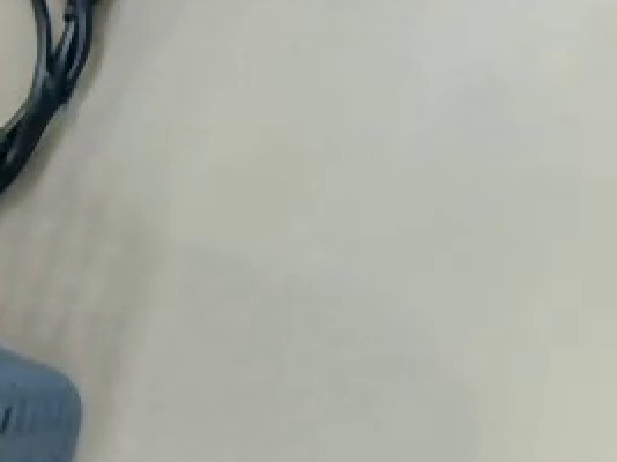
Q1. I'd like the distance from the camera to the spot at pixel 521,361.
A1. 0.317m

Q2. how far the spot at pixel 49,331 from the spot at pixel 10,61
A2. 0.129m

Q3. Which is further off, the spot at pixel 10,61 or the spot at pixel 461,303?
A3. the spot at pixel 10,61

Q4. distance camera the spot at pixel 49,331
A4. 0.352m

